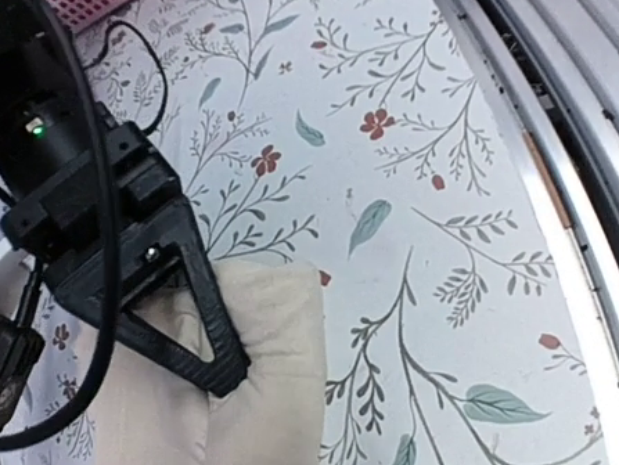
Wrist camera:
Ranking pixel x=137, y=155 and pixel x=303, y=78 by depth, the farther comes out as pixel x=303, y=78.
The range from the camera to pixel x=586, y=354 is 6.2 in.
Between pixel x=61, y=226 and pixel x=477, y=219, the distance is 6.6 in.
